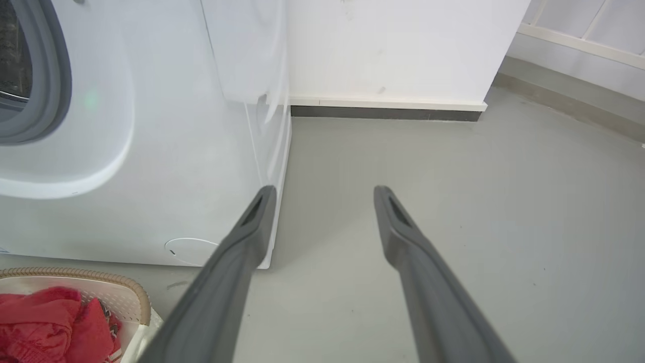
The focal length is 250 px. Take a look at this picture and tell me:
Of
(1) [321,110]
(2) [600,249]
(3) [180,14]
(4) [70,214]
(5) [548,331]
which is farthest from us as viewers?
(1) [321,110]

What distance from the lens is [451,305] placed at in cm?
6.3

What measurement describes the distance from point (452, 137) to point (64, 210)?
0.98 meters

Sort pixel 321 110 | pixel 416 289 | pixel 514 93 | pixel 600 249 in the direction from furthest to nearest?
pixel 514 93 → pixel 321 110 → pixel 600 249 → pixel 416 289

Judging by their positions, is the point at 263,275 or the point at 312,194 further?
the point at 312,194

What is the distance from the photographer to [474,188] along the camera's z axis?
68.1cm

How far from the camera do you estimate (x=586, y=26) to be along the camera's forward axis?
0.95 m

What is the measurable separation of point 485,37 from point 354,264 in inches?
29.83

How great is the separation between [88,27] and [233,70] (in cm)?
11.7

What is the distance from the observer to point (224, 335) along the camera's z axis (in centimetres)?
6.3

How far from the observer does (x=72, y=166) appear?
12.20 inches

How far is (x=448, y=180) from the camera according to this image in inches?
27.64

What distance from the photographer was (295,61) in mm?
787

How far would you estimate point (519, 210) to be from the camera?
0.63 metres

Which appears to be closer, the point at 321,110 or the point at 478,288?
the point at 478,288

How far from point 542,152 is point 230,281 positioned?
106.1cm

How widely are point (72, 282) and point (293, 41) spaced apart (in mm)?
744

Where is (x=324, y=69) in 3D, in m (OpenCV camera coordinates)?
(0.012, -0.353, 0.802)

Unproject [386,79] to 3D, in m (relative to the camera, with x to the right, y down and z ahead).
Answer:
(0.214, -0.328, 0.820)

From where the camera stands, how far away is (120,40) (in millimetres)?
200

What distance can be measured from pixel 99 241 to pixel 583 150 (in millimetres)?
1352

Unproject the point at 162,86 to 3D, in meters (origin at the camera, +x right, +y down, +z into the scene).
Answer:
(-0.137, -0.079, 0.213)

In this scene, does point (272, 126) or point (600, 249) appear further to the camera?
point (600, 249)
